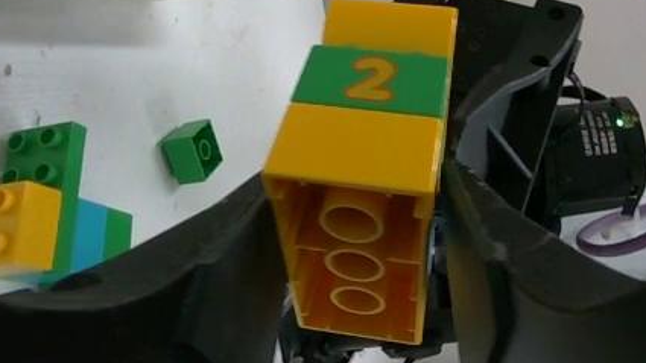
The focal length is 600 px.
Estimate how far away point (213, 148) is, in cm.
39.3
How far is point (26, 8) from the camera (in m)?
0.280
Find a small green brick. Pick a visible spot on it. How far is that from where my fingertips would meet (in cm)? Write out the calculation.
Where the fingertips would meet: at (377, 172), depth ~ 14.9 cm
Small green brick: at (192, 151), depth ~ 36.7 cm
Ahead = object depth - fingertip depth = 36.7 - 14.9 = 21.8 cm
Right of the fingertips ~ -12.3 cm
Down from the fingertips ~ 1.1 cm
Total distance = sqrt(ahead**2 + right**2 + down**2) = sqrt(21.8**2 + (-12.3)**2 + 1.1**2) = 25.1 cm
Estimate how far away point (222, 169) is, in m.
0.445
